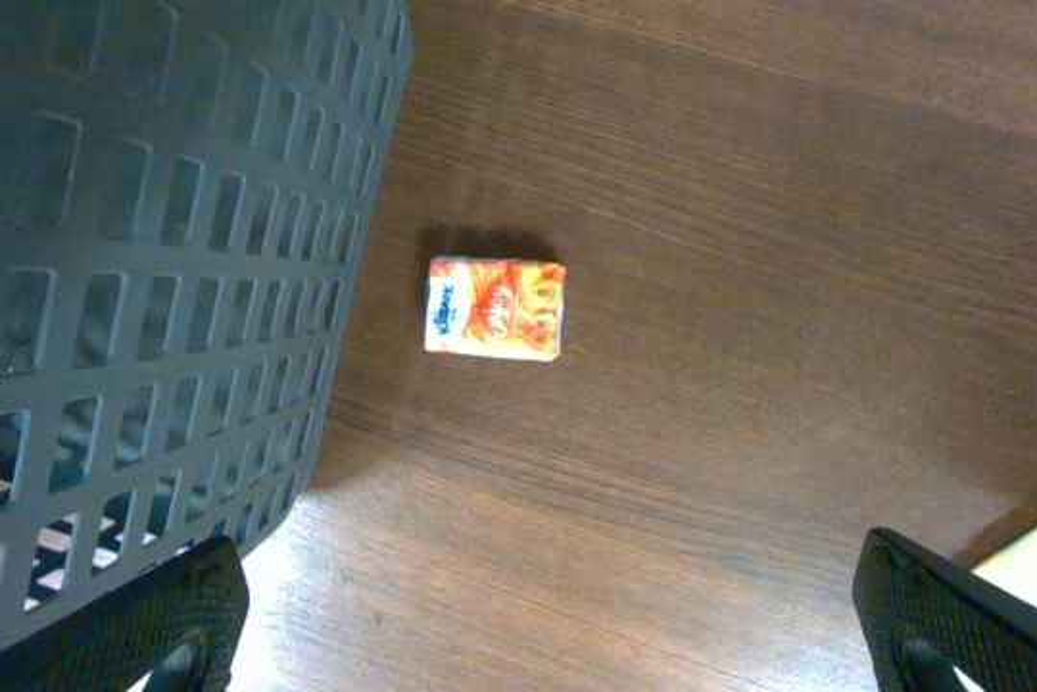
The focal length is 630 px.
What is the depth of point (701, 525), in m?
0.362
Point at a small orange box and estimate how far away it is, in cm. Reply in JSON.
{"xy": [496, 304], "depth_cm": 34.2}
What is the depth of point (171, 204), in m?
0.185
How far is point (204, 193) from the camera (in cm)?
19.8
